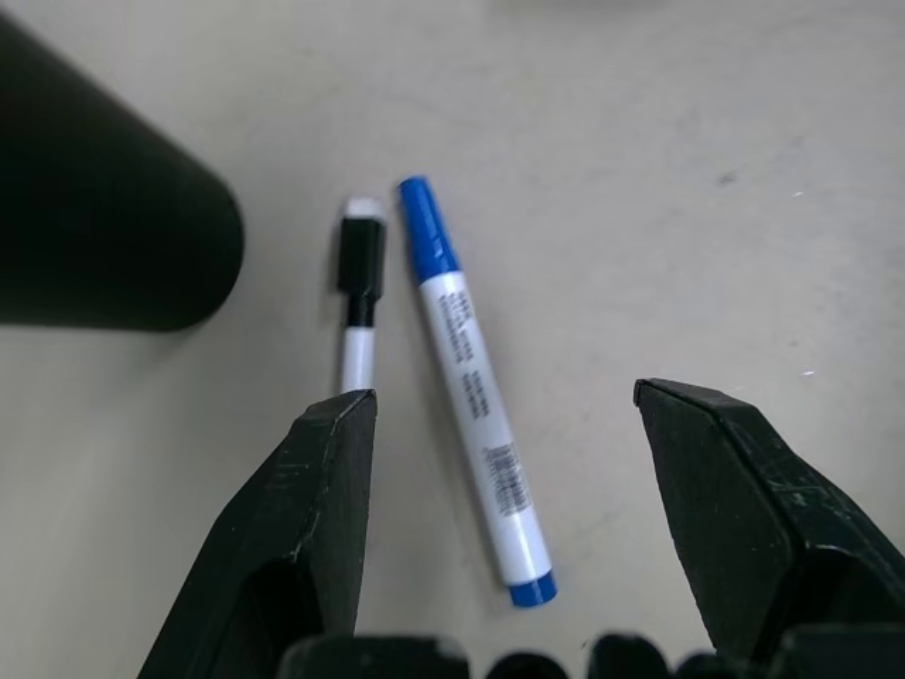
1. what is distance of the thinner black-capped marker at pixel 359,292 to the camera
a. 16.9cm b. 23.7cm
a
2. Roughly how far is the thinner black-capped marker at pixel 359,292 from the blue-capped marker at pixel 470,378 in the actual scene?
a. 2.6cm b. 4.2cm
b
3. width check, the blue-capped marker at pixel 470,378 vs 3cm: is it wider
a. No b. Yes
a
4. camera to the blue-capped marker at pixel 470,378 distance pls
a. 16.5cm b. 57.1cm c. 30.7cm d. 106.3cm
a
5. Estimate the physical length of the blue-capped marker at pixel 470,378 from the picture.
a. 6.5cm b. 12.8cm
b
